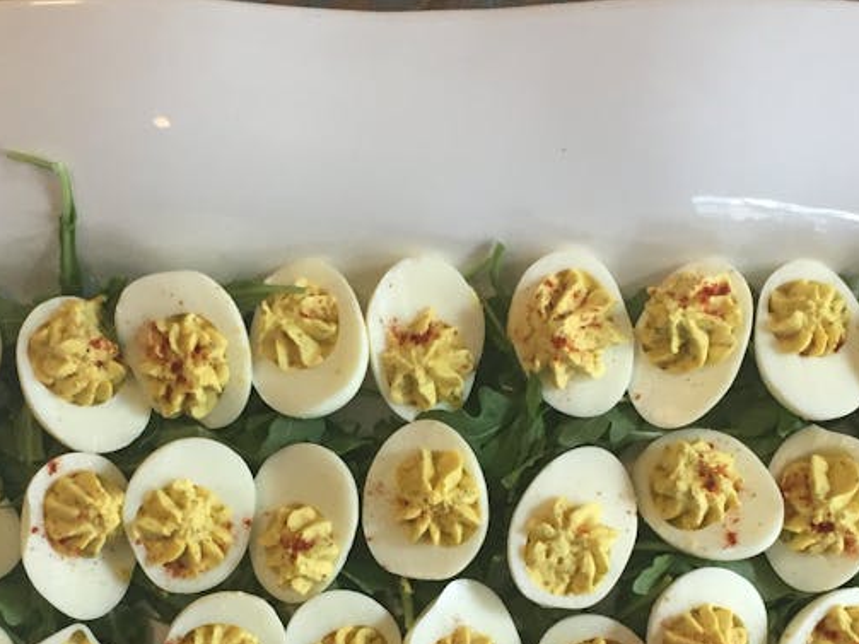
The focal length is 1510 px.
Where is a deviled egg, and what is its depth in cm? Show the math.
Pixel: (812, 342)
Opposite edges: (791, 260), (834, 417)
Apparent size = sqrt((834 - 791)^2 + (417 - 260)^2) = 163 px
Physical size ≈ 5.3 cm
Distance = focal length * physical size / apparent size = 1510 * 5.3 / 163 = 49.1 cm
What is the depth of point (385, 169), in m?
0.47
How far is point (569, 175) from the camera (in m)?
0.47
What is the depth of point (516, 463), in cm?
49.6
